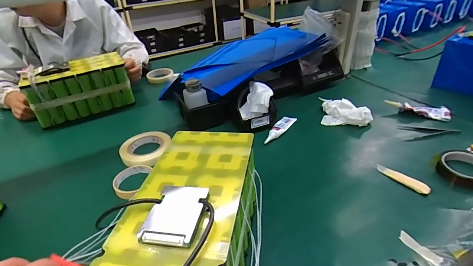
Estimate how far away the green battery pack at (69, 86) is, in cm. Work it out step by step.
Endpoints: (27, 100), (126, 72)
True size ≈ 32.2 cm
Size in the image = sqrt((126 - 27)^2 + (100 - 72)^2) = 103 px
Focal length ≈ 280 px
Distance = focal length * true size / size in the image = 280 * 32.2 / 103 = 87.5 cm
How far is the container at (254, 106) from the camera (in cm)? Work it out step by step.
Endpoints: (253, 80), (253, 132)
True size ≈ 14.0 cm
Size in the image = 132 - 80 = 52 px
Distance = focal length * true size / size in the image = 280 * 14.0 / 52 = 75.4 cm
